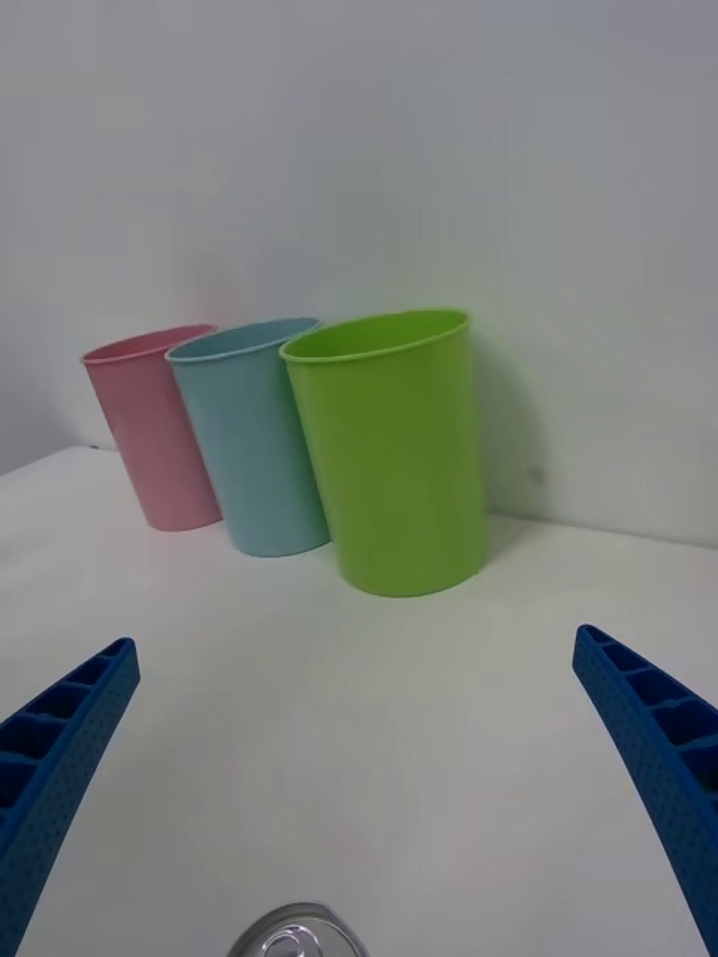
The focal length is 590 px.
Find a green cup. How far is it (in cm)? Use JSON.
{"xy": [389, 429], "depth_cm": 45.4}
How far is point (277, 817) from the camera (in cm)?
34.8
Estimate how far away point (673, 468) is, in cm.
49.8
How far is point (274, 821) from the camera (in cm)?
34.6
